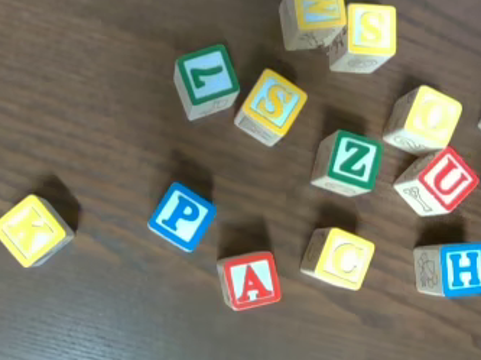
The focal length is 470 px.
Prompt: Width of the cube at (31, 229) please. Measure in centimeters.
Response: 3.3cm

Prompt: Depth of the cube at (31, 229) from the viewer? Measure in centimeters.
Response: 26.0cm

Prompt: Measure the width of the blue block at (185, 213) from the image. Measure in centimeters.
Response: 3.0cm

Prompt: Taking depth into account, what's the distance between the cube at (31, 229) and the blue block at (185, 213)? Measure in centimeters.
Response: 8.6cm

